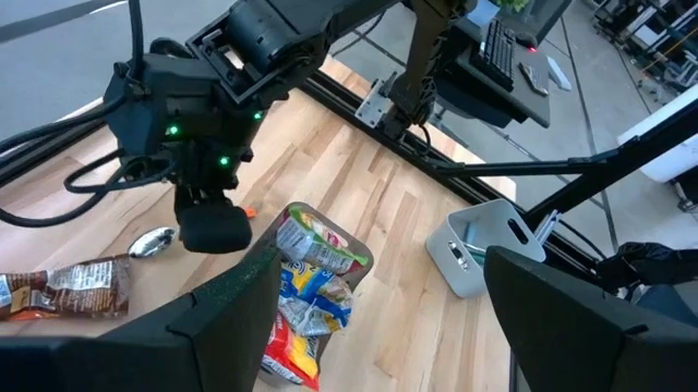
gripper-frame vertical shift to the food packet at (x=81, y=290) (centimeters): down by 16
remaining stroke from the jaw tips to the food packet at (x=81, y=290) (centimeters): 21
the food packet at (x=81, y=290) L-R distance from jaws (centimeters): left by 29
